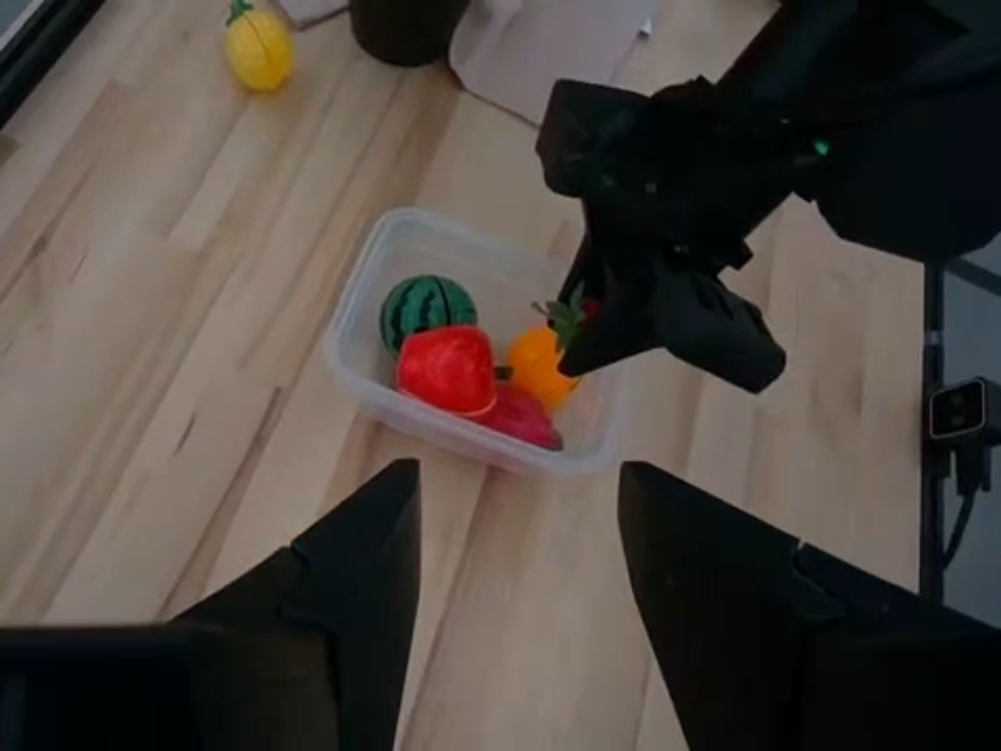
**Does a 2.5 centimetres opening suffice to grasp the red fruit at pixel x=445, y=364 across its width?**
No

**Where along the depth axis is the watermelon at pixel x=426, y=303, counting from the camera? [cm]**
About 41.0 centimetres

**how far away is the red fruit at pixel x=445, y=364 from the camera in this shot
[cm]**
About 37.4 centimetres

